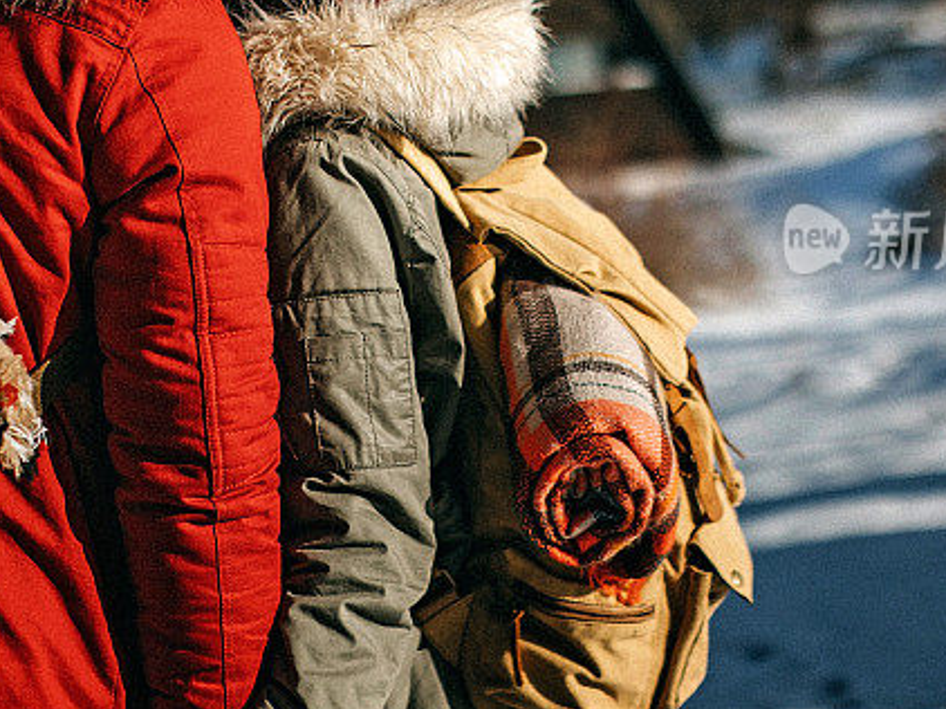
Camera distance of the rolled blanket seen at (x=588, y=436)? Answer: 1.33 metres
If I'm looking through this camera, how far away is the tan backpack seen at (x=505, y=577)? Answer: 1.46 metres
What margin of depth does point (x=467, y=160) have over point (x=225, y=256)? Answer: 0.22 metres
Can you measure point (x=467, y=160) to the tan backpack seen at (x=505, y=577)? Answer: 0.38 metres
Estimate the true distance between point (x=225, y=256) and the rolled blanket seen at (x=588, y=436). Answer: 0.34 metres
